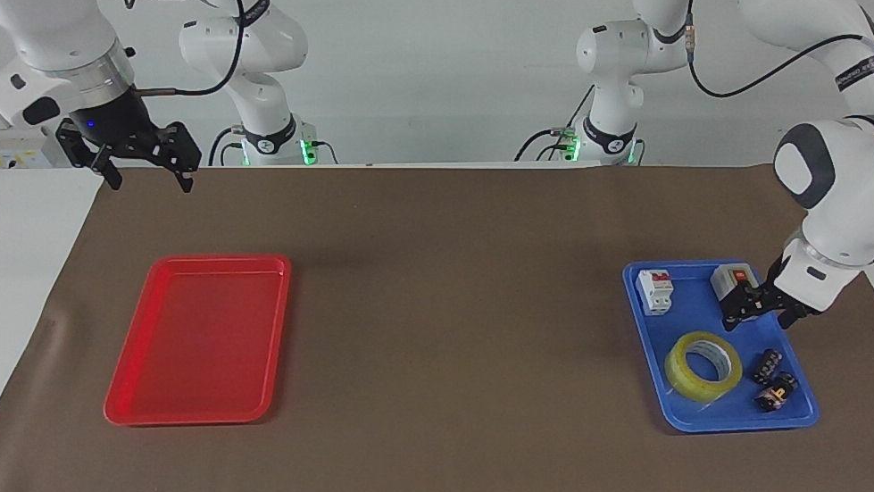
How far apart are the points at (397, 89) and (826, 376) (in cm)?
141.6
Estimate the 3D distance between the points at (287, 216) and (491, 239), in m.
0.434
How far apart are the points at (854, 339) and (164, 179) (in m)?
1.426
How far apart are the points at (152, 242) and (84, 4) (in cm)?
69.2
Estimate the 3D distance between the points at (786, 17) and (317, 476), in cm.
91.4
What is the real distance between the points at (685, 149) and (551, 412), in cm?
152.7
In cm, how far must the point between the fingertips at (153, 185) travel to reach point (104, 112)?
16.2
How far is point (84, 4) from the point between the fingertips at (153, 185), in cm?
26.5
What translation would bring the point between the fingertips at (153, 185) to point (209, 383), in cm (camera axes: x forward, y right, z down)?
20.9, -1.5, 30.3
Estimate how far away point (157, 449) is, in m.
0.865
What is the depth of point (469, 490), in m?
0.840
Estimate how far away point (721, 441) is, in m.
0.888
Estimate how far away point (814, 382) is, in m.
0.942
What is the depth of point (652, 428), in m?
0.901
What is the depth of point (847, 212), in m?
0.620
